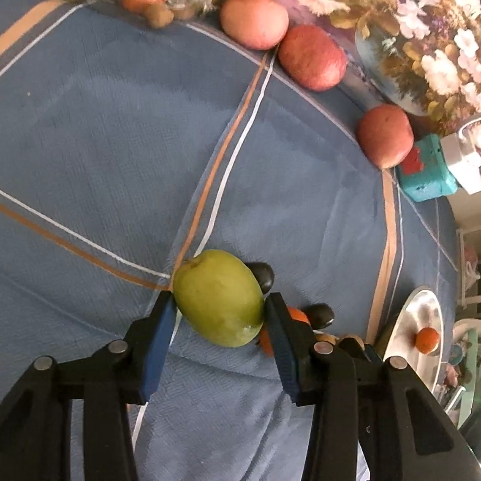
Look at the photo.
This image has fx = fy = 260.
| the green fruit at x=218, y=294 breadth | 33 millimetres |
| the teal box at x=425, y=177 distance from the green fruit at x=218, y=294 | 348 millimetres |
